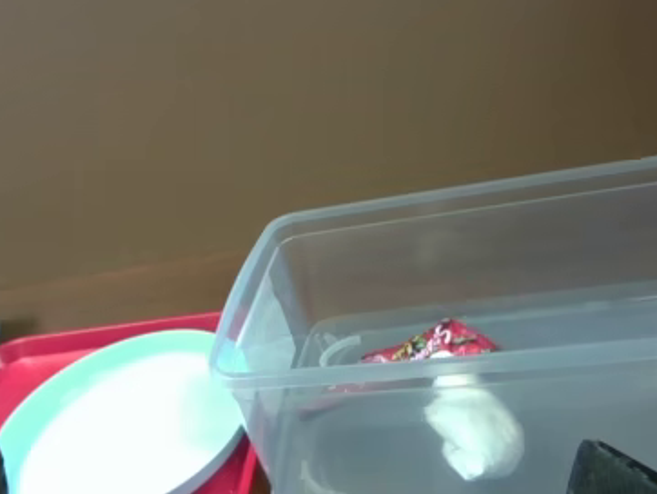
How far are you from the plate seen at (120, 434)? Measure from the fingertips.
A: 34 centimetres
B: 12 centimetres
C: 7 centimetres
D: 20 centimetres
A: 34 centimetres
